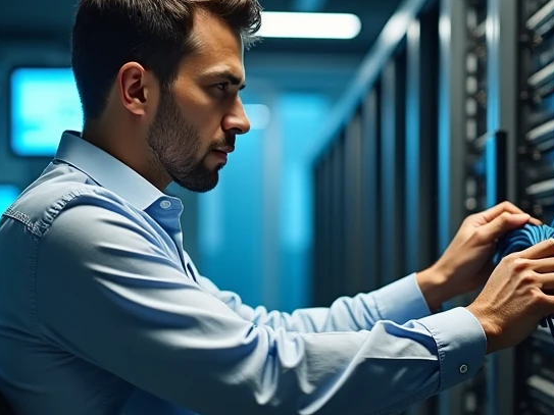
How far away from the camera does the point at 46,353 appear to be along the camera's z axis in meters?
1.25

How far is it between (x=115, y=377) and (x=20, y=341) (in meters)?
0.14

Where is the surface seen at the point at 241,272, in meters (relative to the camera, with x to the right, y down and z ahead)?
(-0.36, 0.67, 9.33)

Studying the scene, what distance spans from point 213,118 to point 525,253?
53 centimetres

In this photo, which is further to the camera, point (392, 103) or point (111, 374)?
point (392, 103)

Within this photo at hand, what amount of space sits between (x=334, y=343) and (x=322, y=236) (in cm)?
475

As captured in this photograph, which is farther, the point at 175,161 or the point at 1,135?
the point at 1,135

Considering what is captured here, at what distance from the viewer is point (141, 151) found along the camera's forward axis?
1435 mm

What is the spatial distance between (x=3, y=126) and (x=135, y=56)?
8.14 m

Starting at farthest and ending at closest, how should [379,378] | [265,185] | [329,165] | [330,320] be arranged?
[265,185] > [329,165] > [330,320] > [379,378]

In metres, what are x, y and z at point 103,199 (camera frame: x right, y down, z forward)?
(-0.23, -0.01, 1.22)

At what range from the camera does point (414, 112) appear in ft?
8.23

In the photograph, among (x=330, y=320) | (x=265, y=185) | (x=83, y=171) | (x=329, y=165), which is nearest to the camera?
(x=83, y=171)

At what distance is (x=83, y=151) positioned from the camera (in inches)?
55.7

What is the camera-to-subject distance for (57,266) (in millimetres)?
1180

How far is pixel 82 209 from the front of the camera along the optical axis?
119 cm

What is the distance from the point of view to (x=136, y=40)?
140 cm

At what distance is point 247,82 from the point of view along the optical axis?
7982 millimetres

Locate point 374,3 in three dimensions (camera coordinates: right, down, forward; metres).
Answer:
(0.74, -1.55, 6.75)

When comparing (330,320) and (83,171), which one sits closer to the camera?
(83,171)

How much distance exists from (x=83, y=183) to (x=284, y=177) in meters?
7.99

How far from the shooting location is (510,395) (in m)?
1.61

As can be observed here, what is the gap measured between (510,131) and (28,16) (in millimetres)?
6324
